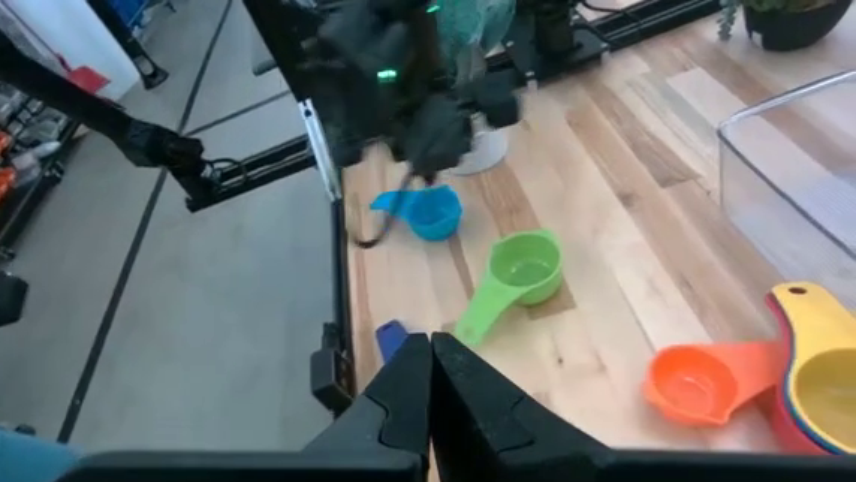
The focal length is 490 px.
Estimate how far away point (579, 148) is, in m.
0.604
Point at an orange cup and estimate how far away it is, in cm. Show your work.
Location: (708, 379)
Endpoints: (710, 345), (713, 424)
Size in the image = √((713 − 710)² + (424 − 345)²) = 79 px
Actual size ≈ 6.0 cm
Distance from the camera = focal length × actual size ÷ size in the image = 490 × 6.0 ÷ 79 = 37.2 cm
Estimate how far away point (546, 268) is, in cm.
49.9
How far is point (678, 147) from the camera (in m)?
0.547
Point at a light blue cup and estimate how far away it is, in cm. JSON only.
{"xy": [431, 210], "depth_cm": 61.1}
